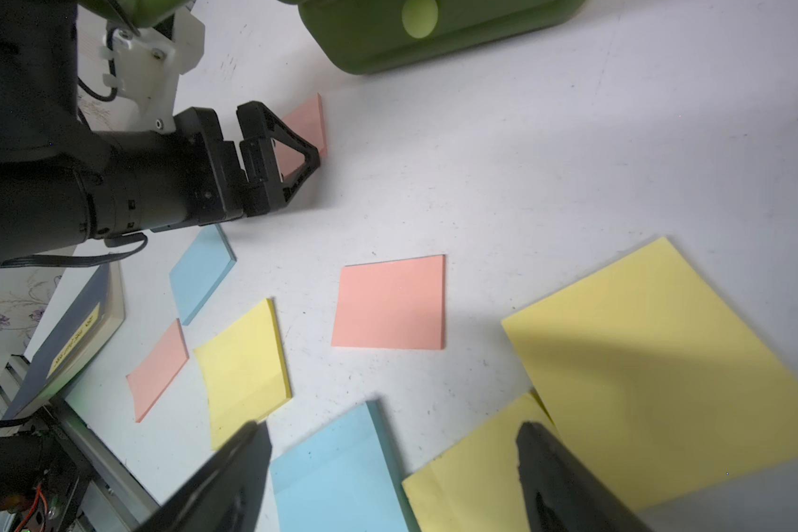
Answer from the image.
Query: Gripper-to-light blue sticky note at pixel <336, 477> alignment offset, please.
Result: left by 0.03 m, down by 0.09 m
Query: Could you estimate how far the pink sticky note at pixel <390, 312> is from the camera?
Result: 0.20 m
Query: With a tolerance of 0.01 m, is the gripper pointed at the pink sticky note at pixel <390, 312>?
Result: no
Query: With 0.085 m more along my pointing direction, would I still be short of the light blue sticky note at pixel <336, 477>?
Result: no
